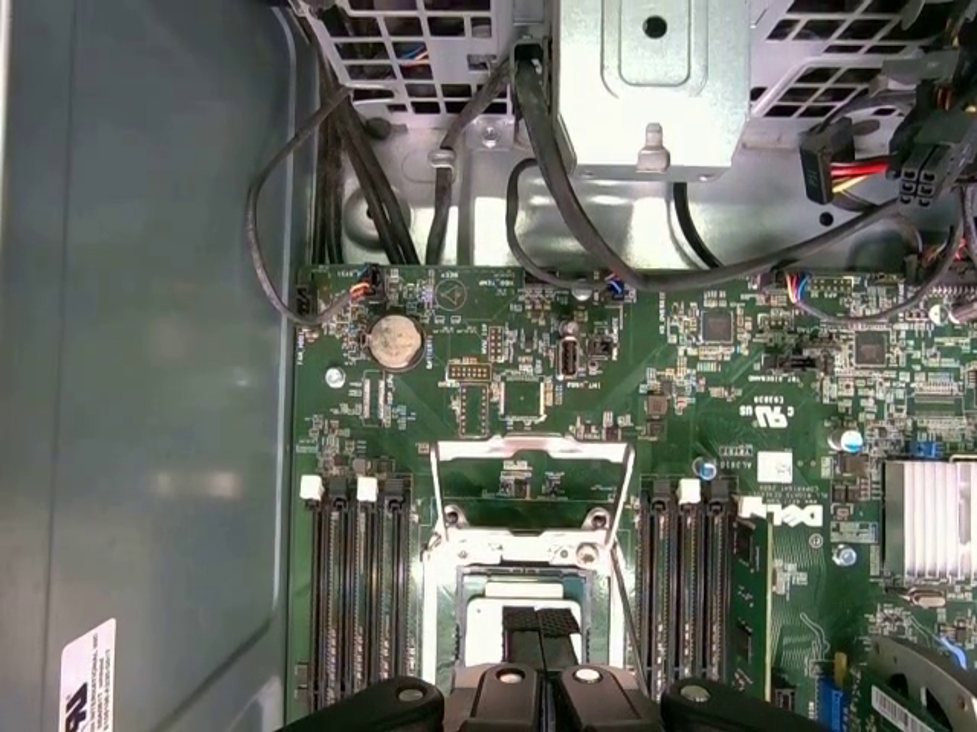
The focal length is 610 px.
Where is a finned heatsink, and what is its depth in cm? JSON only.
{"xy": [930, 520], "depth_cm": 21.3}
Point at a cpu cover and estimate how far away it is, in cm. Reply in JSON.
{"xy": [533, 446], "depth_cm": 23.1}
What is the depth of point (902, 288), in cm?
22.9
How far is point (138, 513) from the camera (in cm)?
14.1
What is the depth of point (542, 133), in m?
0.160
